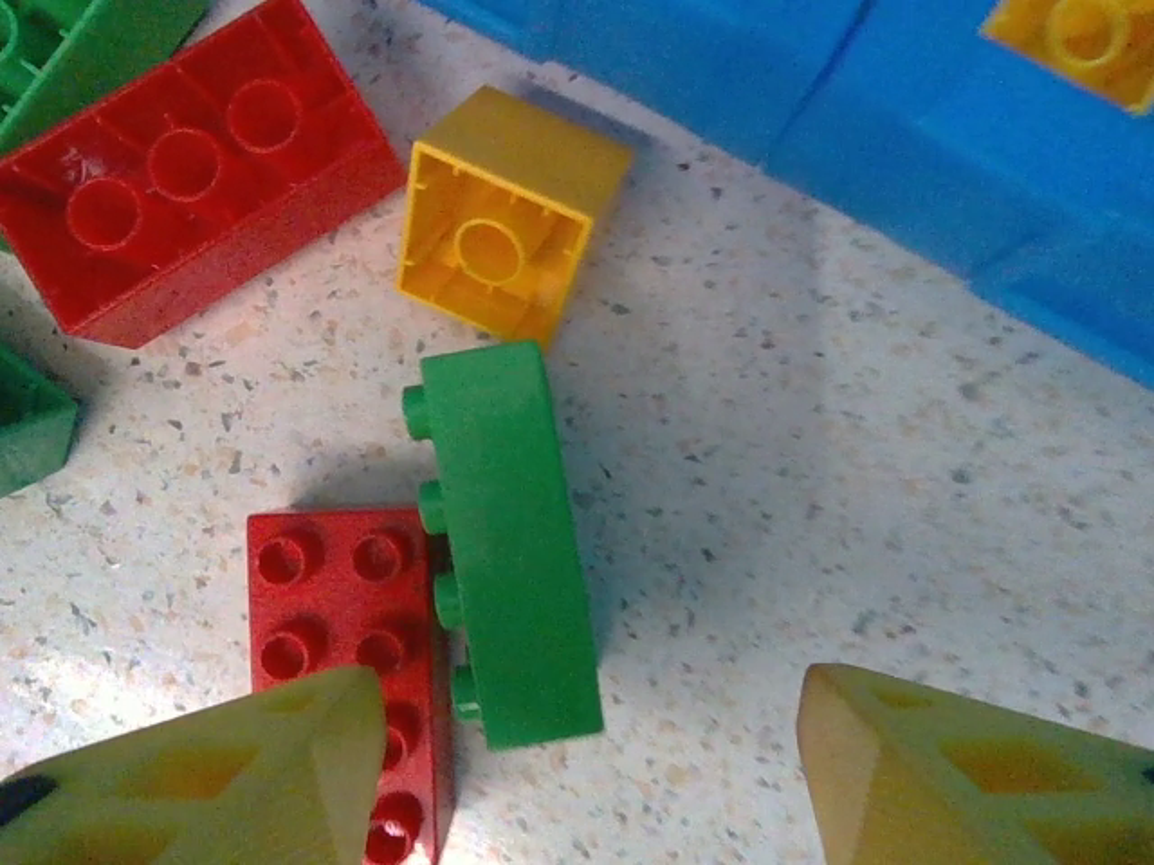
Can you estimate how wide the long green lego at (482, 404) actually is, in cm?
1.9 centimetres
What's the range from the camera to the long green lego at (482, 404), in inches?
4.4 inches
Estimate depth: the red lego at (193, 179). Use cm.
12.4 centimetres
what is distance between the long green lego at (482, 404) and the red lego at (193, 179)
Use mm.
68 millimetres
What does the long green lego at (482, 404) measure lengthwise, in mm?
62 millimetres
